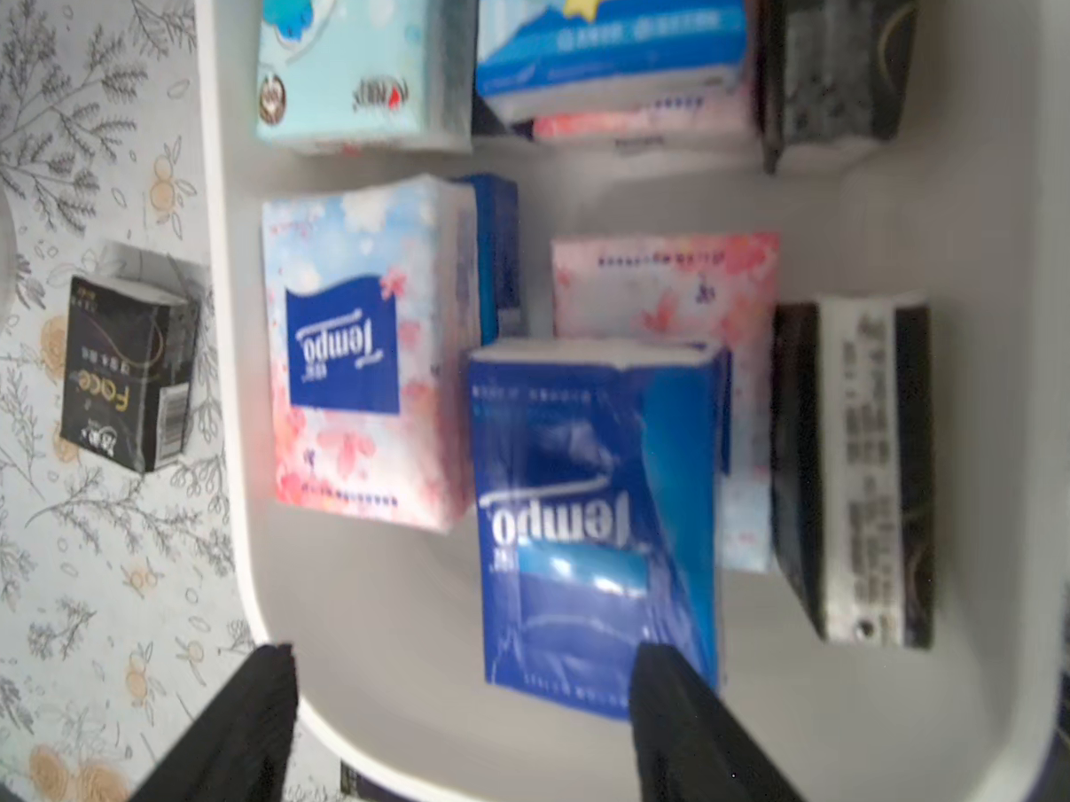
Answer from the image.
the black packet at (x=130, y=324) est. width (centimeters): 4.7
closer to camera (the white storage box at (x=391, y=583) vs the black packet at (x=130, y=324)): white storage box
